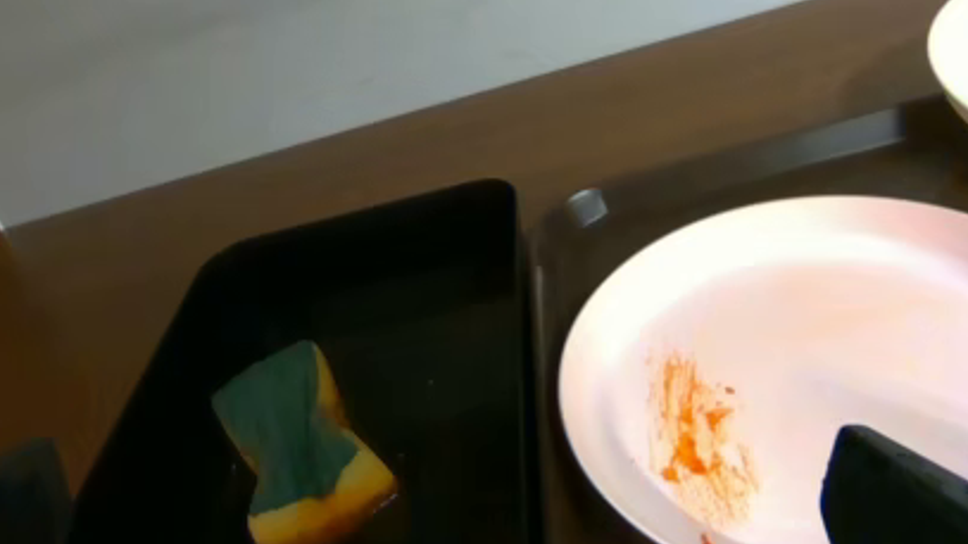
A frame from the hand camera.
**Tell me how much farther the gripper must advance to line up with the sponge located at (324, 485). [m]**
0.147 m

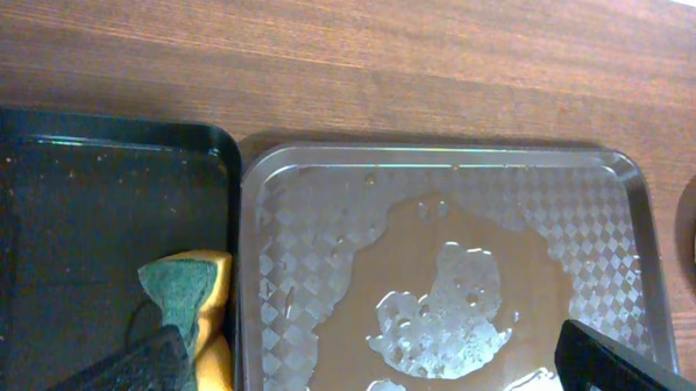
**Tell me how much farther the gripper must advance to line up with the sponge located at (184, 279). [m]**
0.114 m

